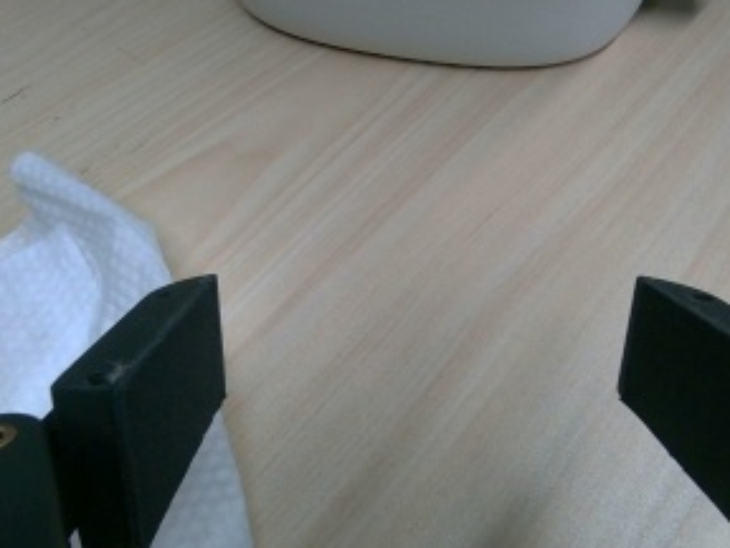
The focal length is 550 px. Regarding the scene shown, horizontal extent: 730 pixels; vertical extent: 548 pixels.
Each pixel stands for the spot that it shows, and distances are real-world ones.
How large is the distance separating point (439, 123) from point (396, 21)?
0.04 metres

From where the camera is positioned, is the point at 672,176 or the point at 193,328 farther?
the point at 672,176

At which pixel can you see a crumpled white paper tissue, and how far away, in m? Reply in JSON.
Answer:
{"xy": [29, 310], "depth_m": 0.156}

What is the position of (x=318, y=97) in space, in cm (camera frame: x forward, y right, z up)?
(21.1, -1.8, 6.8)

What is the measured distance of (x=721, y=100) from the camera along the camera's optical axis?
0.20 metres

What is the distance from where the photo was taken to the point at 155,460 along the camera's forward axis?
0.247 feet

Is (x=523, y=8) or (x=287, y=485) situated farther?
(x=523, y=8)

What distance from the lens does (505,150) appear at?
192 mm

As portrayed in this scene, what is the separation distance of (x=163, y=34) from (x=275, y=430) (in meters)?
0.18

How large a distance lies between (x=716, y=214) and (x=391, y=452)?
13.0cm

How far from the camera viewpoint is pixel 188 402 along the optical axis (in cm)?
8.8

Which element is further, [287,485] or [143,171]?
[143,171]

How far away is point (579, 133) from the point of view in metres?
0.20

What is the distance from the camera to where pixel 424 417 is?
14.3cm

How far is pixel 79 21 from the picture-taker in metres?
0.25

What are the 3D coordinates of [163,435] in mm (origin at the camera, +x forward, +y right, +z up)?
(78, -28, -23)

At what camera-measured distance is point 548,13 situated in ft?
0.63

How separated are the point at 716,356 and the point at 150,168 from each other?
179 millimetres
